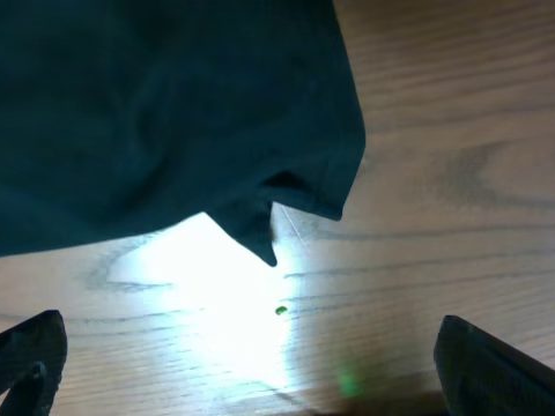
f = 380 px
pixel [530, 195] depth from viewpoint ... 241 millimetres
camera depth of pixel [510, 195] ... 239 millimetres
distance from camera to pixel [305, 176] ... 218 millimetres
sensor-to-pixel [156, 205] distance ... 214 millimetres
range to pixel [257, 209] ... 223 millimetres
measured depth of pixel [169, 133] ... 203 millimetres
